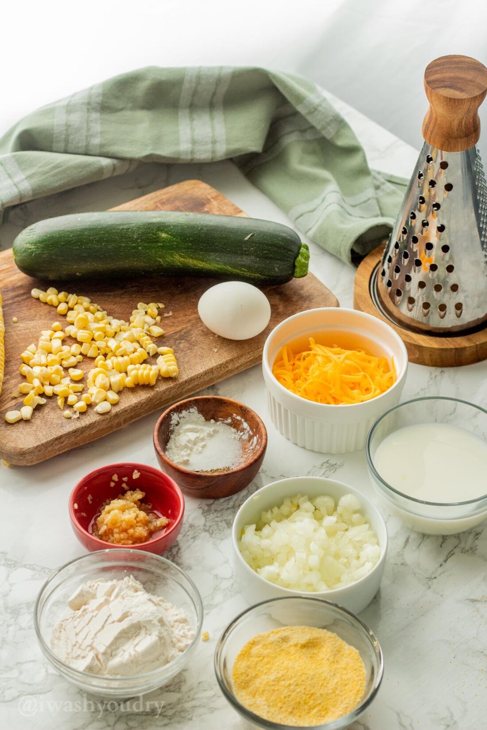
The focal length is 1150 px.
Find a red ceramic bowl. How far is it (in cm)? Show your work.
Position in the image: (103, 491)
Edges: (69, 501), (183, 506)
Size in pixels = √((183 − 69)² + (506 − 501)²) = 114 px
Real size ≈ 8.0 cm
Distance from the camera = focal length × real size ÷ size in pixels = 1150 × 8.0 ÷ 114 = 80.7 cm
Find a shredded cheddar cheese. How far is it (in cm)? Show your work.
Position in the image: (334, 374)
Edges: (272, 369), (395, 379)
Size in pixels = √((395 − 272)² + (379 − 369)²) = 123 px
Real size ≈ 9.2 cm
Distance from the camera = focal length × real size ÷ size in pixels = 1150 × 9.2 ÷ 123 = 86.0 cm
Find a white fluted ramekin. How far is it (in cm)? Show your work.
Position in the image: (323, 415)
Edges: (309, 449), (355, 310)
Size in pixels = √((355 − 309)² + (449 − 310)²) = 146 px
Real size ≈ 10.9 cm
Distance from the camera = focal length × real size ÷ size in pixels = 1150 × 10.9 ÷ 146 = 85.9 cm
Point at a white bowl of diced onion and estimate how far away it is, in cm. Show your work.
Position in the image: (310, 542)
Edges: (232, 535), (385, 551)
Size in pixels = √((385 − 232)² + (551 − 535)²) = 154 px
Real size ≈ 10.2 cm
Distance from the camera = focal length × real size ÷ size in pixels = 1150 × 10.2 ÷ 154 = 76.2 cm
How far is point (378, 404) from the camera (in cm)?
83.0
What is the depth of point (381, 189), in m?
1.085
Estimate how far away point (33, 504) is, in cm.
83.8
